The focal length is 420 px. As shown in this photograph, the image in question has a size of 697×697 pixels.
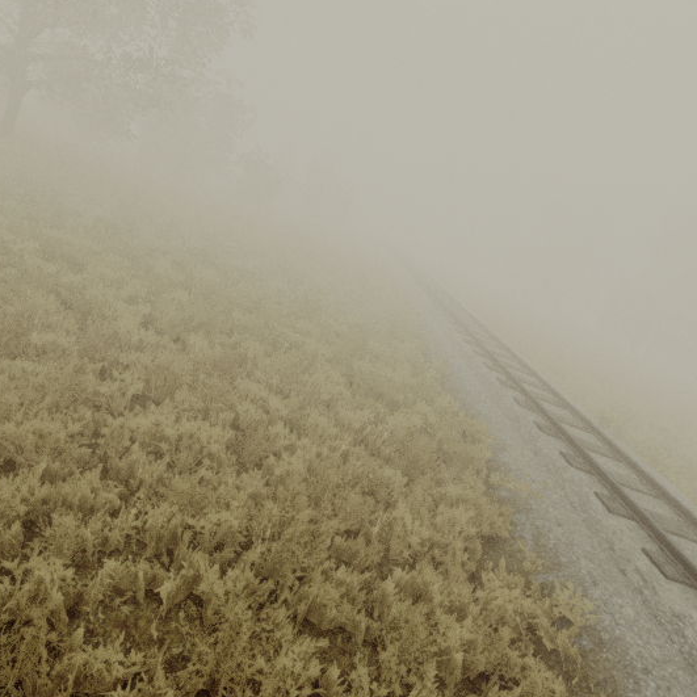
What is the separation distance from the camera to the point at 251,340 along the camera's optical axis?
8.22 m

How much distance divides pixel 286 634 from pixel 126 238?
443 inches

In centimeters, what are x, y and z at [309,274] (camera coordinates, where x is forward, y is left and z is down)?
(1695, 155, -294)

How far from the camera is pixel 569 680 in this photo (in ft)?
13.0

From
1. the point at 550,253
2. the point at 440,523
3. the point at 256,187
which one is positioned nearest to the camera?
the point at 440,523

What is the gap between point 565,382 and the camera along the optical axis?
16.7 m

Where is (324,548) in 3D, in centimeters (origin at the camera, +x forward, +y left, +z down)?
(417, 23, 198)

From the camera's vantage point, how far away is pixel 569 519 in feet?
20.0

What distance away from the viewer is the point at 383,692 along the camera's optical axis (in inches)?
124

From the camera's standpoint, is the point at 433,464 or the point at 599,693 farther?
the point at 433,464

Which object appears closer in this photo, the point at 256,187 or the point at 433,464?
the point at 433,464

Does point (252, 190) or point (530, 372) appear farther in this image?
point (252, 190)

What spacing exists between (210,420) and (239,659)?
3119mm

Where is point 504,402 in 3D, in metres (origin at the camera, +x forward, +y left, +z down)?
(9.96, -3.77, 1.30)

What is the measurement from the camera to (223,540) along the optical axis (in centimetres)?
413

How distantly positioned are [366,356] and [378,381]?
166 centimetres

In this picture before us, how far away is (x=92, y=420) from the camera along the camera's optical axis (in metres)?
4.85

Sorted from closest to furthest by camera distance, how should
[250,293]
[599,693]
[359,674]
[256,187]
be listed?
[359,674] < [599,693] < [250,293] < [256,187]

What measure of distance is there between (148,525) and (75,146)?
2456 cm

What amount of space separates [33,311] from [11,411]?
7.50ft

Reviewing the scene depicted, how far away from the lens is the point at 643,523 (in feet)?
20.8
